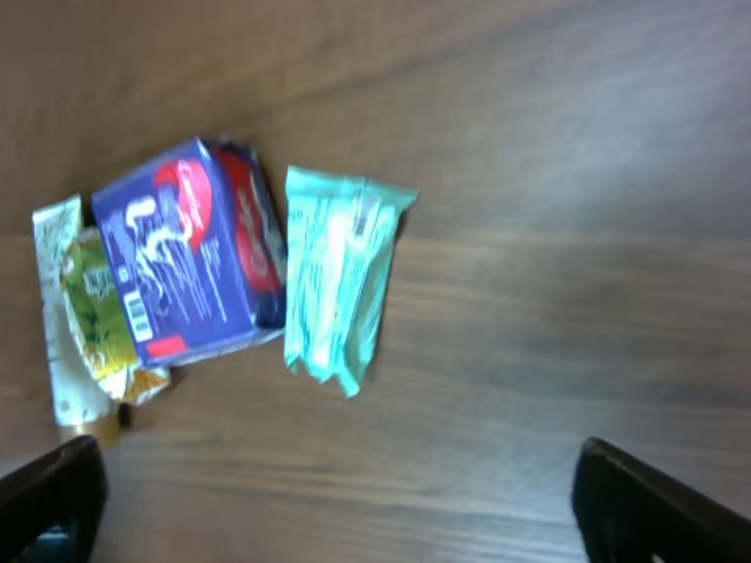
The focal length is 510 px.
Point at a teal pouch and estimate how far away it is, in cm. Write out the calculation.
Location: (346, 208)
Endpoints: (303, 363), (354, 177)
Span in pixels = √((354 - 303)² + (363 - 177)²) = 193 px
Physical span ≈ 11.9 cm
Distance = focal length · physical span / span in pixels = 510 · 11.9 / 193 = 31.4 cm
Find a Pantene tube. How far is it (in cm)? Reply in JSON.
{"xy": [82, 404], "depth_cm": 41.9}
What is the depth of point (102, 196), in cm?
35.0
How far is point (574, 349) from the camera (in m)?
0.273
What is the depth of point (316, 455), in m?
0.364
